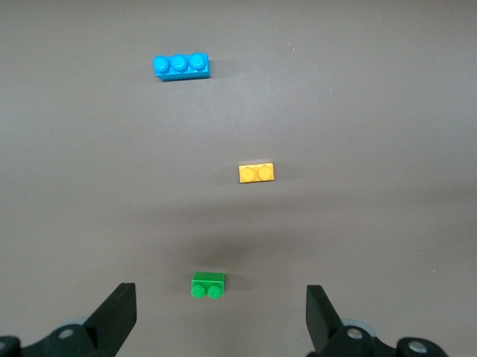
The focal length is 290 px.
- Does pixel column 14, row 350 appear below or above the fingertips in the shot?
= below
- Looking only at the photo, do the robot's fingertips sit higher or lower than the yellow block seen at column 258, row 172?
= lower
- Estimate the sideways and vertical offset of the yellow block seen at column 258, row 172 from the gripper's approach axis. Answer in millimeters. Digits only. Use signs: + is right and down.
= [43, -46]
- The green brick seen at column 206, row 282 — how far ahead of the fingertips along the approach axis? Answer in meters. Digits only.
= 0.381
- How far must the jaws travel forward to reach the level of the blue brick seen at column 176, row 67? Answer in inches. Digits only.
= 13.7
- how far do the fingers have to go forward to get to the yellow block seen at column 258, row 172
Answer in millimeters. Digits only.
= 371
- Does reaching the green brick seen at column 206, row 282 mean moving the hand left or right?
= left
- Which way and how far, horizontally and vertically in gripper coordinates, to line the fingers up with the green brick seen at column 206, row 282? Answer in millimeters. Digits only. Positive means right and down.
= [-58, 169]
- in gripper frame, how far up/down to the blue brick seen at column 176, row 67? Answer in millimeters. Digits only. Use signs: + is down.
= -228
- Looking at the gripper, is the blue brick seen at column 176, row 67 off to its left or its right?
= left
